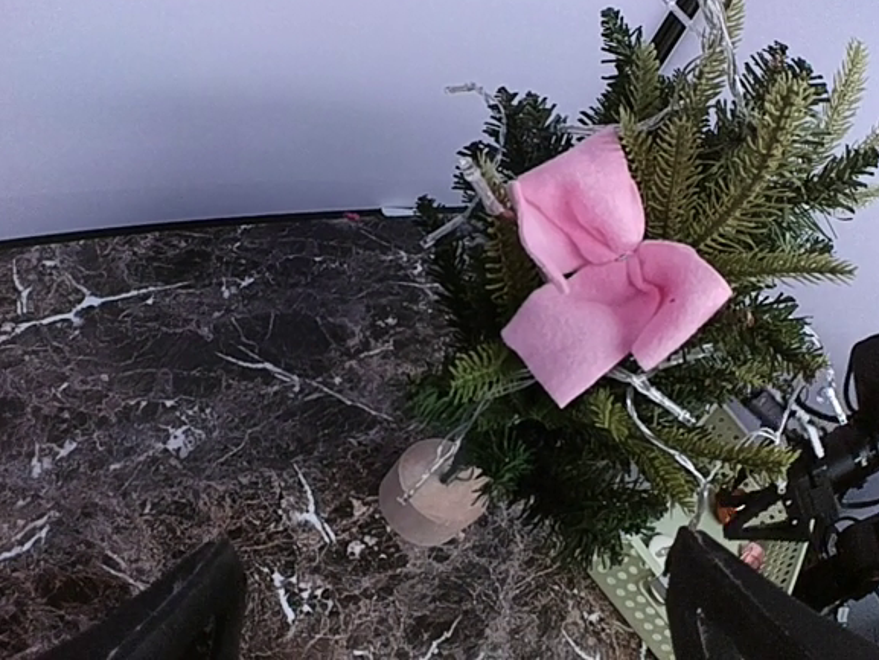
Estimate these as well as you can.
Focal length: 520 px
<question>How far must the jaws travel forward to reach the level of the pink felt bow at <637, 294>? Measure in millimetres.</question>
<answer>106 mm</answer>
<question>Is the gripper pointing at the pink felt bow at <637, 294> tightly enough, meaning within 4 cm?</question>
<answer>no</answer>
